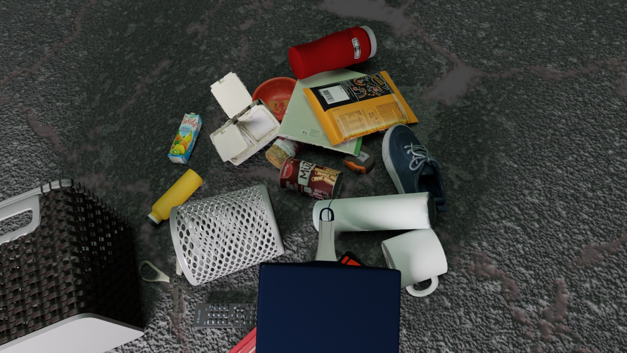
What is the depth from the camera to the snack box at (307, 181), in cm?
94.7
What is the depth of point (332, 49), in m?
1.028
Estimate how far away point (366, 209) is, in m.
0.823
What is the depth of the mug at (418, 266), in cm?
83.0
